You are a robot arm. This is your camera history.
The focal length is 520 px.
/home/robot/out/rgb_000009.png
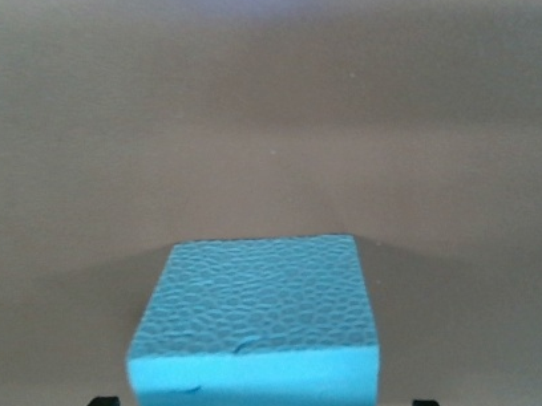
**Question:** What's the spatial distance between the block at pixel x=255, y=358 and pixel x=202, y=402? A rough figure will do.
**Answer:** about 2 cm

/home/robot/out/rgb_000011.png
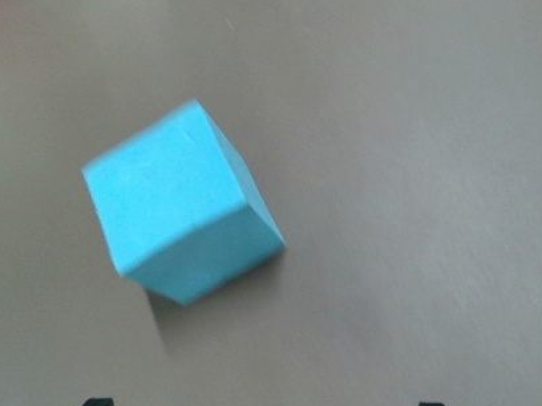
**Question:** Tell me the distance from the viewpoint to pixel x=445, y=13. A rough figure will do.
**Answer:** about 29 cm

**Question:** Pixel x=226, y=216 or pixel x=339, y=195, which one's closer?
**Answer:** pixel x=226, y=216

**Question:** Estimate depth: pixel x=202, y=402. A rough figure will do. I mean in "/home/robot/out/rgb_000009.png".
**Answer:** about 12 cm

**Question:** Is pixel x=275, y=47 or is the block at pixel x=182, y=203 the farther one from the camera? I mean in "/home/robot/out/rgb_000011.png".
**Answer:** pixel x=275, y=47

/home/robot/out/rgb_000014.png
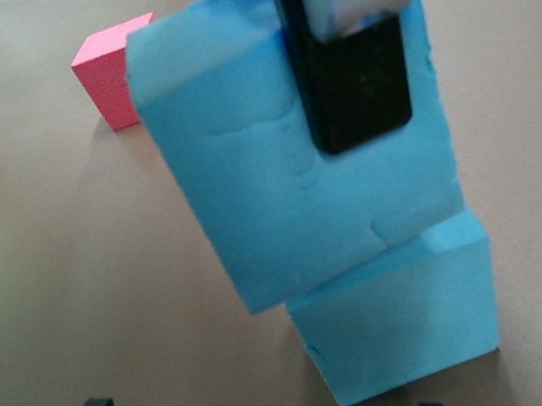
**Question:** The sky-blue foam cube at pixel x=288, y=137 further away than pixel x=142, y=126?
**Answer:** no

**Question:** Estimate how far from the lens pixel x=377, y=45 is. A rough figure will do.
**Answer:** about 10 cm

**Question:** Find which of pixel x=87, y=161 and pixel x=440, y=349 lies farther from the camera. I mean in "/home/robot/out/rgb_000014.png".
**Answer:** pixel x=87, y=161

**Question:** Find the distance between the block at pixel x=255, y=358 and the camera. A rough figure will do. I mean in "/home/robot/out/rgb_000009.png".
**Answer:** about 12 cm

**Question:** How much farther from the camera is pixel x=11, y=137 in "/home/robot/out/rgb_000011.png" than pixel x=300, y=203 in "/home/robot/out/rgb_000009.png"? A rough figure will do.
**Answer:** 19 cm

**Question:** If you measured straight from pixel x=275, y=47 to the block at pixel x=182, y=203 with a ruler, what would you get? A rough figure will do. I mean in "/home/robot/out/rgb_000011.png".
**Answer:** about 14 cm

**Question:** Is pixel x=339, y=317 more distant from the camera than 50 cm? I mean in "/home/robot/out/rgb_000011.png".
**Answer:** no

